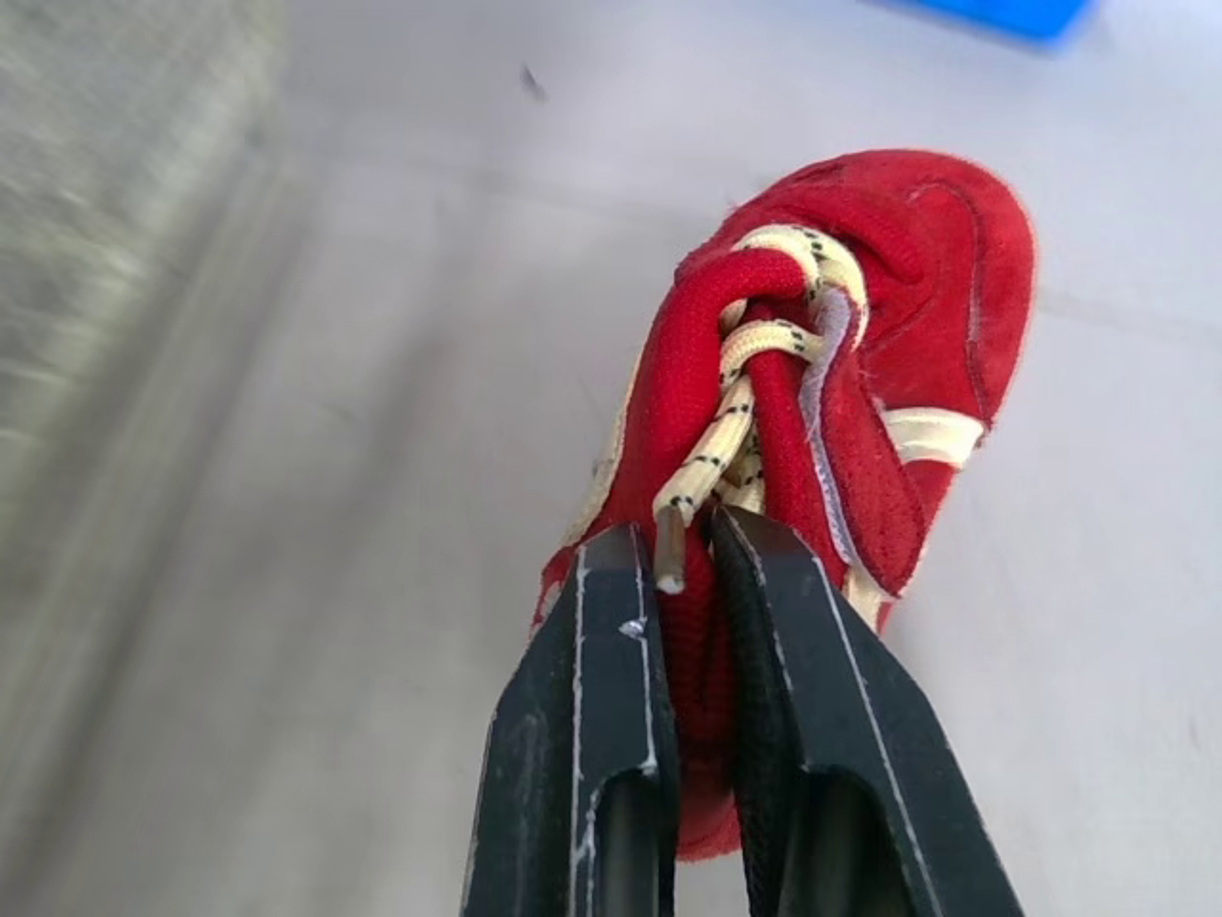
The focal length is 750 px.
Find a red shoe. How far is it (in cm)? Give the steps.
Location: (829, 358)
Opposite edges: (626, 404), (919, 558)
Apparent size = √((919 - 626)² + (558 - 404)²) = 331 px
Physical size ≈ 4.9 cm
Depth = focal length × physical size / apparent size = 750 × 4.9 / 331 = 11.1 cm
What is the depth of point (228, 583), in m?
0.148
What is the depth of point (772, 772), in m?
0.065
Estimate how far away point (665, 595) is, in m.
0.083
